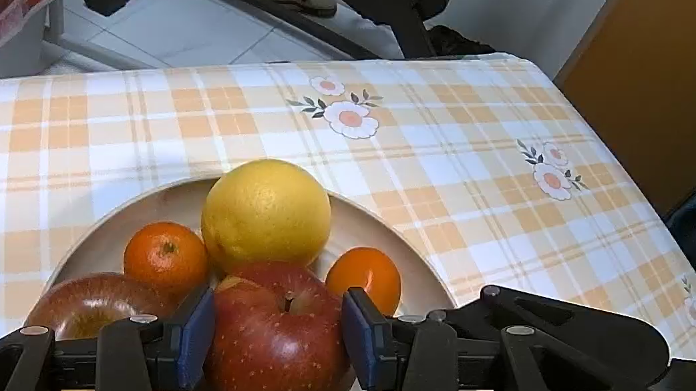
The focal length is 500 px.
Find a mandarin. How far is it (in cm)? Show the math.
Position in the image: (166, 259)
Edges: (132, 237), (207, 281)
Apparent size = √((207 − 132)² + (281 − 237)²) = 87 px
Physical size ≈ 3.8 cm
Distance from the camera = focal length × physical size ÷ apparent size = 500 × 3.8 ÷ 87 = 21.8 cm
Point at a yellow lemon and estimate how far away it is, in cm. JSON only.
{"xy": [266, 212], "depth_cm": 20.4}
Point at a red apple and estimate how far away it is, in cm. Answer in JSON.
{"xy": [278, 345], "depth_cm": 14.1}
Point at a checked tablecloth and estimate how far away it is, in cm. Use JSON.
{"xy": [19, 155], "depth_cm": 26.1}
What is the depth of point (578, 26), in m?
1.02
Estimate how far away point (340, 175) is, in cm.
30.6
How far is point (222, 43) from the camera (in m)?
1.19
